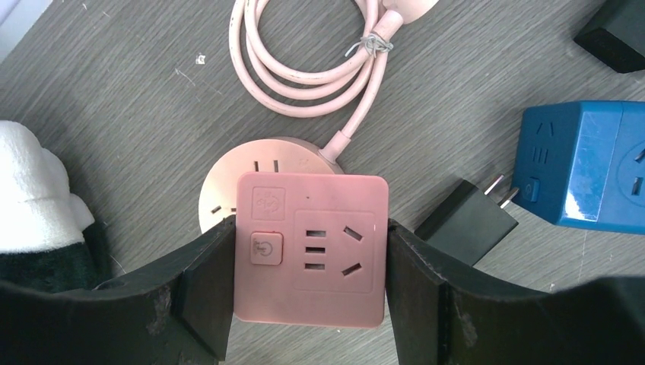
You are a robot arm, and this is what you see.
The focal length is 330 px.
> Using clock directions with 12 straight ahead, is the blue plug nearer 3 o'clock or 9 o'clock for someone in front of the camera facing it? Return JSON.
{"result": "9 o'clock"}
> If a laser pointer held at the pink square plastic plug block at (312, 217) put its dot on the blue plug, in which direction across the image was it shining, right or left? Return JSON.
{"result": "right"}
